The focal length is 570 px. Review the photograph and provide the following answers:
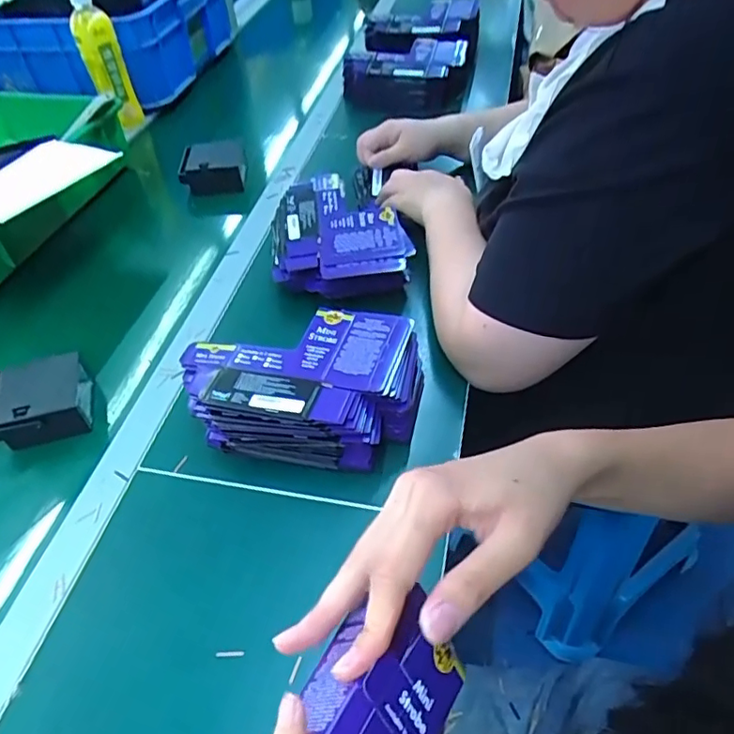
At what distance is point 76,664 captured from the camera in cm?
40.7

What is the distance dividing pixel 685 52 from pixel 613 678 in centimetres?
49.4

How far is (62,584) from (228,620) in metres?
0.147

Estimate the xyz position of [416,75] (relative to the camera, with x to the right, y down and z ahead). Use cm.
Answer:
(8.2, -48.3, 100.9)

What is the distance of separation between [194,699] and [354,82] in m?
1.000

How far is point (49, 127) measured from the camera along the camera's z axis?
959mm

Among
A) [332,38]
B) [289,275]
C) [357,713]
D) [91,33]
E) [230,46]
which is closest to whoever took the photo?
[357,713]

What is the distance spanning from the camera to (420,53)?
1.086 metres

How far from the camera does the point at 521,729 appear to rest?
46.2 cm

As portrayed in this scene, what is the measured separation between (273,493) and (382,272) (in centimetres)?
27.0

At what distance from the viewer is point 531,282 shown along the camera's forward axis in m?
0.516

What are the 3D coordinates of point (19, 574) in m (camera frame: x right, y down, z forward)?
(-0.301, 0.181, 0.473)

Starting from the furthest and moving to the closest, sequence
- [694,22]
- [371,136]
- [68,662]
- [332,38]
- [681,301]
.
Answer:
[332,38] > [371,136] > [681,301] > [694,22] > [68,662]

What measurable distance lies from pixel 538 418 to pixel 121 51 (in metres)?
0.908

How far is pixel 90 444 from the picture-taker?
22.46 inches

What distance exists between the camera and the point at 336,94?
3.562ft

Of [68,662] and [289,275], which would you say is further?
[289,275]

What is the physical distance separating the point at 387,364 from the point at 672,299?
254mm

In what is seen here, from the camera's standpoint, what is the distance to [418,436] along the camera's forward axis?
576mm

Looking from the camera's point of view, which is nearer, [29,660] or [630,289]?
[29,660]

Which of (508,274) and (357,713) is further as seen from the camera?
(508,274)

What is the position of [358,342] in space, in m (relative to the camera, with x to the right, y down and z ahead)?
(-0.009, -0.021, 0.537)

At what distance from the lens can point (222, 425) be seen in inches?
20.03
